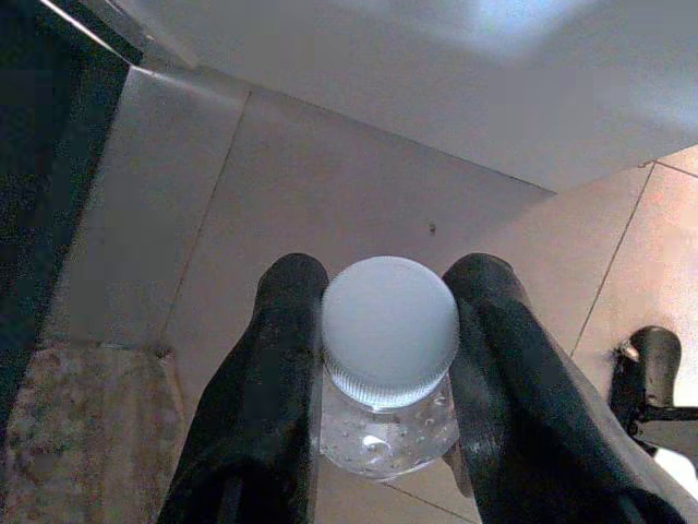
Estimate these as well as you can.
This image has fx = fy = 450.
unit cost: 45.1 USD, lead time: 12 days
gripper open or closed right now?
It's closed on the bottle, with the fingers held apart by it.
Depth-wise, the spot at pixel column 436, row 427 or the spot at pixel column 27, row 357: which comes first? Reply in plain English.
The spot at pixel column 436, row 427, it seems.
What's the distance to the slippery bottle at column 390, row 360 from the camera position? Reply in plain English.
80 millimeters, roughly.
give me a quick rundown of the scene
Two black gripper fingers are holding a clear bottle with a white cap, seen from above. Below is a pale tiled floor with a worn-looking mat at lower left and a large smooth pale surface along the top. A dark object with a caster-like look sits on the floor at the right.
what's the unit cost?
The unit cost is 45.1 USD.
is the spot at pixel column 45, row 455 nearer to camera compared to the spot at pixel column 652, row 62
nope
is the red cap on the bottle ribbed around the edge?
Ribbed yes, but the cap is white.
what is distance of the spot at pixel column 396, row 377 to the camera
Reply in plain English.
79 millimeters.
